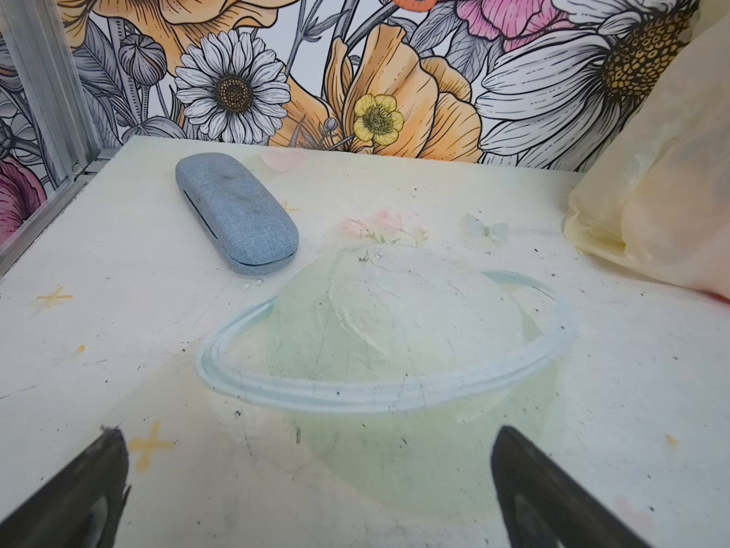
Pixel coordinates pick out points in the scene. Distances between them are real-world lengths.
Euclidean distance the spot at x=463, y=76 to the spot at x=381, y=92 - 8.9 centimeters
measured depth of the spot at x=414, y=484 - 20.6 centimeters
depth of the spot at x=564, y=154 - 48.2 centimeters
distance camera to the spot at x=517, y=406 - 24.9 centimeters
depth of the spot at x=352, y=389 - 23.6 centimeters
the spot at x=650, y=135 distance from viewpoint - 33.8 centimeters
